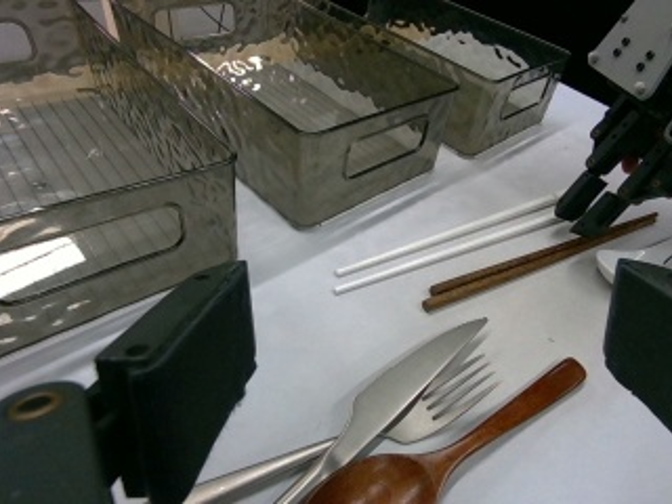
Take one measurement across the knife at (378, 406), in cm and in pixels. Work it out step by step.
Physical span: about 2.0 cm
Endpoints: (363, 389), (391, 421)
Span in pixels = sqrt((391 - 363)^2 + (421 - 389)^2) = 43 px
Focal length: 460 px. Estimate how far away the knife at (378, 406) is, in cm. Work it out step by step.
Distance = focal length * physical span / span in pixels = 460 * 2.0 / 43 = 21.4 cm
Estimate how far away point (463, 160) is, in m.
0.421
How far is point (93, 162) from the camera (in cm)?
32.4
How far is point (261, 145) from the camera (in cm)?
29.9
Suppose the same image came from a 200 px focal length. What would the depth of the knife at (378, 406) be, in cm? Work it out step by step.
Distance = focal length * physical span / span in pixels = 200 * 2.0 / 43 = 9.3 cm
